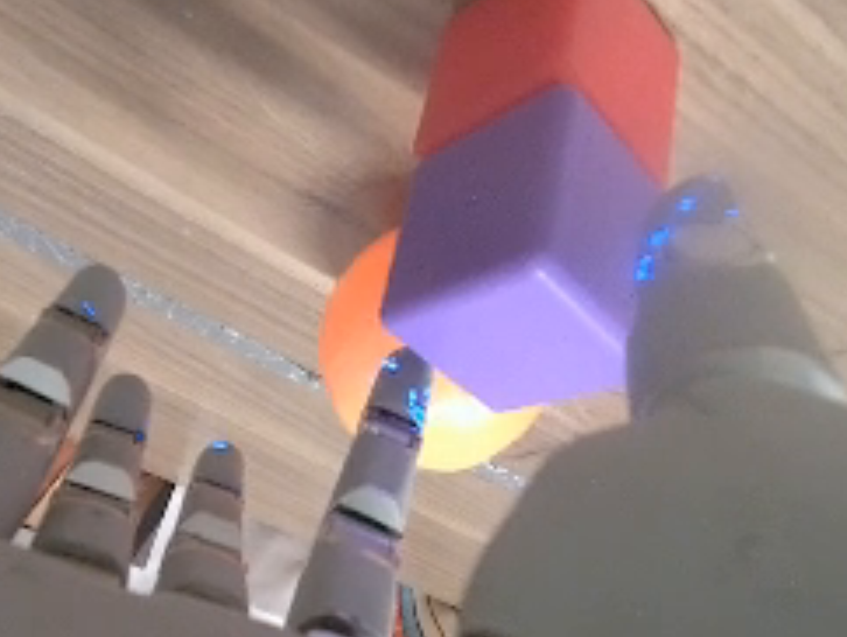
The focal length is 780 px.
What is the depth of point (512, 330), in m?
0.14
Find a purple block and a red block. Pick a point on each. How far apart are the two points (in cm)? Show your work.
Purple block: pixel (526, 208), depth ≈ 13.6 cm
Red block: pixel (565, 29), depth ≈ 14.9 cm
Gap across the image ≈ 3.6 cm
Depth gap = 14.9 - 13.6 = 1.3 cm
Straight-line distance = sqrt(gap across the image^2 + depth gap^2) = sqrt(3.6^2 + 1.3^2) = 3.8 cm
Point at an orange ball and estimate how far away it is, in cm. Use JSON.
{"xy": [456, 449], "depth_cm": 23.8}
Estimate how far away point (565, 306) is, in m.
0.13
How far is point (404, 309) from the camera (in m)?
0.15
